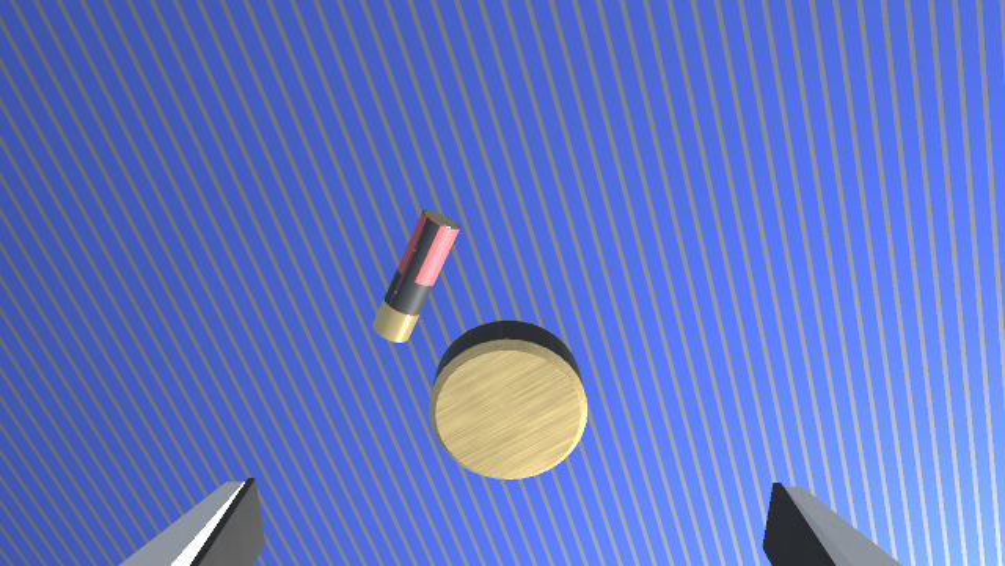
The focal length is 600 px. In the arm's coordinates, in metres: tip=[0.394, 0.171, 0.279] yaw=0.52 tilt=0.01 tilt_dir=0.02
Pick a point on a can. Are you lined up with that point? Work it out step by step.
Can: pixel (507, 400)
Spot straight below the gripper: (510, 249)
Error right in the image ≈ -0.001 m
Error up in the image ≈ -0.072 m
Image right, in the arm's axes = (cos(yaw), sin(yaw)) = (cos(0.52), sin(0.52)) = (0.868, 0.497)
Image up, in the arm's axes = (-sin(yaw), cos(yaw)) = (-0.497, 0.868)
Move = error right × image right + error up × image up = -0.001 × (0.868, 0.497) + (-0.072) × (-0.497, 0.868) = (0.035, -0.063) m
New position = tip + move = (0.394, 0.171) + (0.035, -0.063) = (0.429, 0.108) m
Length of the move = √(0.035² + (-0.063)²) = 0.072 m
Lined up (within 0.02 m)? 0.072 ≥ 0.02, so no
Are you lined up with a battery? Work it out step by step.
Battery: pixel (415, 275)
Spot straight below the gripper: (510, 249)
Error right in the image ≈ -0.048 m
Error up in the image ≈ -0.008 m
Image right, in the arm's axes = (cos(yaw), sin(yaw)) = (cos(0.52), sin(0.52)) = (0.868, 0.497)
Image up, in the arm's axes = (-sin(yaw), cos(yaw)) = (-0.497, 0.868)
Move = error right × image right + error up × image up = -0.048 × (0.868, 0.497) + (-0.008) × (-0.497, 0.868) = (-0.038, -0.031) m
New position = tip + move = (0.394, 0.171) + (-0.038, -0.031) = (0.356, 0.140) m
Length of the move = √((-0.038)² + (-0.031)²) = 0.049 m
Lined up (within 0.02 m)? 0.049 ≥ 0.02, so no
